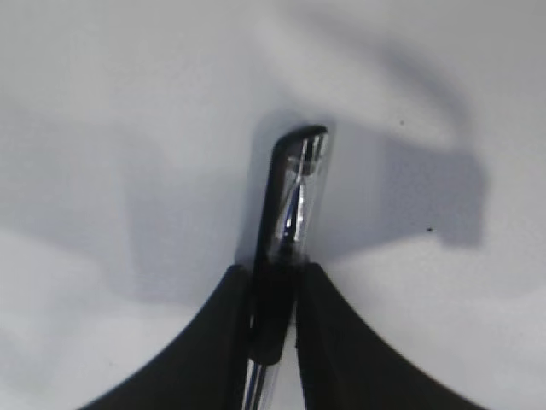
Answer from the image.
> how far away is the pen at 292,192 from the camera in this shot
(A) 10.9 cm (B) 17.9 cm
(A) 10.9 cm
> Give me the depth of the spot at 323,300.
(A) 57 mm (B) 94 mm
(B) 94 mm
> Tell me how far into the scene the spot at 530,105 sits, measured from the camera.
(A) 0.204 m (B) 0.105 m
(B) 0.105 m
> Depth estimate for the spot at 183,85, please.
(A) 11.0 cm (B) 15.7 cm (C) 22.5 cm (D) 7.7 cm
(A) 11.0 cm
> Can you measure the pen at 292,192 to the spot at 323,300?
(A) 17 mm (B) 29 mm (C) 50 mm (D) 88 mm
(B) 29 mm
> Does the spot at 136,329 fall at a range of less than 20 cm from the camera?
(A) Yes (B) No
(A) Yes
